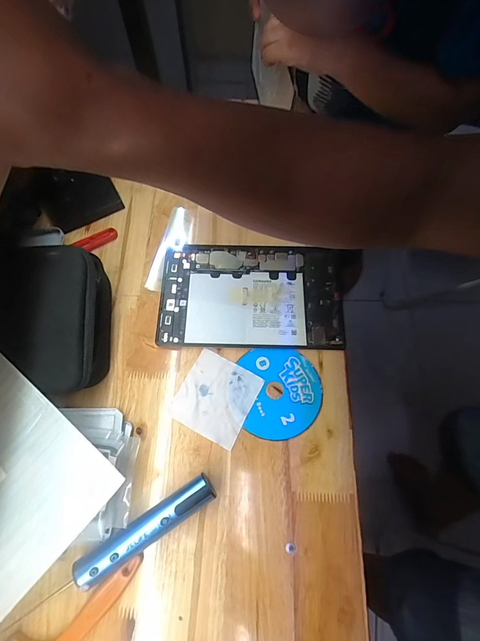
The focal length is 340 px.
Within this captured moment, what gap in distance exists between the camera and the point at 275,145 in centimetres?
19.8

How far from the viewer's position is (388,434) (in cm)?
105.4

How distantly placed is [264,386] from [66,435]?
0.226 meters

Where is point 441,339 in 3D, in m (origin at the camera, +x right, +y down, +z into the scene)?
(0.662, 0.063, 1.128)

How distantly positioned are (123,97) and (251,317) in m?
0.337

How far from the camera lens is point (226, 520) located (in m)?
0.372

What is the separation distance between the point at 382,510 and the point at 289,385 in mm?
821

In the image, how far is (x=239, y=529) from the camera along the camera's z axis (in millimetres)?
369

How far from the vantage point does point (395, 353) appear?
3.792ft

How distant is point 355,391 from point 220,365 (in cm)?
82.2

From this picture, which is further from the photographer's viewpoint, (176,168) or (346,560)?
(346,560)

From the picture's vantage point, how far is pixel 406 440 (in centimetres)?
103.1

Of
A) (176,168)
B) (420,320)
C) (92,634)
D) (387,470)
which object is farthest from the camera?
(420,320)

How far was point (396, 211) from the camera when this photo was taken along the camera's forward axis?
24.9cm

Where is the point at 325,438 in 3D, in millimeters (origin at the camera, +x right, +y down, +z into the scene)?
(102, 140, 404)

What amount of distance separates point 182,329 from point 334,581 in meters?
0.326

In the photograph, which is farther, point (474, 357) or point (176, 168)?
point (474, 357)

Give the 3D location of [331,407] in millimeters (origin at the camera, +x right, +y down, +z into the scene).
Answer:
(111, 106, 417)

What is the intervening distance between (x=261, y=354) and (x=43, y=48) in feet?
1.197

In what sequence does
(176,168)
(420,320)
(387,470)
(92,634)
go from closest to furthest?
1. (176,168)
2. (92,634)
3. (387,470)
4. (420,320)

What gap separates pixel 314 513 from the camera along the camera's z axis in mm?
374

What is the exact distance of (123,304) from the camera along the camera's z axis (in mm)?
473
